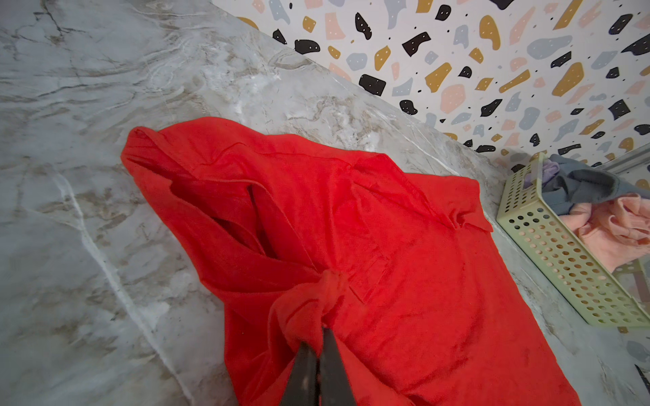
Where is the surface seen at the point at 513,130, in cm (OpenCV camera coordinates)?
(45.3, -18.3, 53.8)

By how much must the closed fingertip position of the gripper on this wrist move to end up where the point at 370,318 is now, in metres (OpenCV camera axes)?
(0.054, 0.057, 0.154)

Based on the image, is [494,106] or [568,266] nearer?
[568,266]

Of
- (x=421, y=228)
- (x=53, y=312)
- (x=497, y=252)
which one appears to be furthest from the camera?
(x=497, y=252)

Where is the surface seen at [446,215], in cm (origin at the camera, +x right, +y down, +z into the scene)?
(19.7, 0.4, 35.9)

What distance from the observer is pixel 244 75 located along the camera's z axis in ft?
1.062

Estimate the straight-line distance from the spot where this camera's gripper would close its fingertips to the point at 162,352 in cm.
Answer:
14.5

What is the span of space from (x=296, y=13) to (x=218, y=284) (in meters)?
0.420

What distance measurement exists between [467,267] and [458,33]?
1.225 ft

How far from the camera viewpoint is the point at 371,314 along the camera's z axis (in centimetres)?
25.0

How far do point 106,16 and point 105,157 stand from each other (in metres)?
0.190

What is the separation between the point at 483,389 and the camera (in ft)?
0.893

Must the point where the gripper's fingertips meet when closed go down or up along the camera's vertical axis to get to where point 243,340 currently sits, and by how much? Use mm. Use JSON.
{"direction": "down", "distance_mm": 46}

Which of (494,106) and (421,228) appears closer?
(421,228)

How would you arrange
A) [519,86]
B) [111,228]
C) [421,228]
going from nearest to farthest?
[111,228] < [421,228] < [519,86]

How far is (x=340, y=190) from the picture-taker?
11.46 inches

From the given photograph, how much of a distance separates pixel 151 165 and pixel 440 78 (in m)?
0.513

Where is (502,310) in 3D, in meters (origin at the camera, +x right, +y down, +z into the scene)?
(0.278, 0.140, 0.348)

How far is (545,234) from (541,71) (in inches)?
11.43

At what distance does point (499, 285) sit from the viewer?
0.372 metres

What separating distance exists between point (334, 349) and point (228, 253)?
0.146m

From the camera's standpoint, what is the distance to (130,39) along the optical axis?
268 mm

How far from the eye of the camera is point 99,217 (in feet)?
0.607

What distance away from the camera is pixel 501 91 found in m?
0.470

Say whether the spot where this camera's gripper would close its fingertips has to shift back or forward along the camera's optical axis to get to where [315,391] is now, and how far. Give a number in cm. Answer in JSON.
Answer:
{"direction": "back", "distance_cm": 2.1}

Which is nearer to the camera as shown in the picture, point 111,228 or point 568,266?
point 111,228

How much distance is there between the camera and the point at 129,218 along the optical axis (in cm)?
19.4
